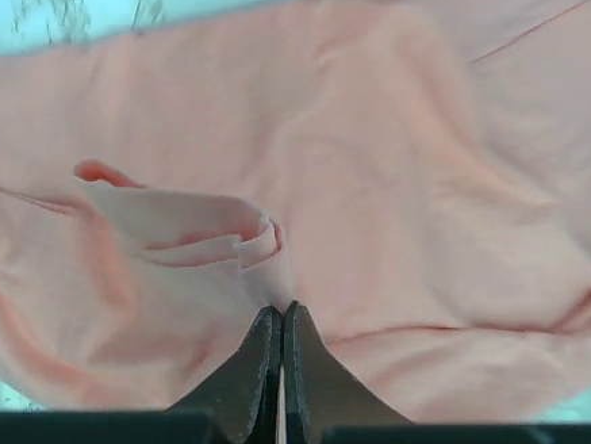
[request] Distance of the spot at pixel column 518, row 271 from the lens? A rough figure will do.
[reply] 0.37 m
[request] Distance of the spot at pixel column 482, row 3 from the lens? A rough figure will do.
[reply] 0.33 m
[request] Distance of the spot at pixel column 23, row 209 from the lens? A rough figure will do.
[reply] 0.25 m
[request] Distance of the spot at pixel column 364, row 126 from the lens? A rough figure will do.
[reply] 0.31 m
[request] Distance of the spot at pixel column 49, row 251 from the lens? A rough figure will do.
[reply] 0.26 m
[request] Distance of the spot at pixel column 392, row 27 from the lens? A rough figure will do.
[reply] 0.31 m
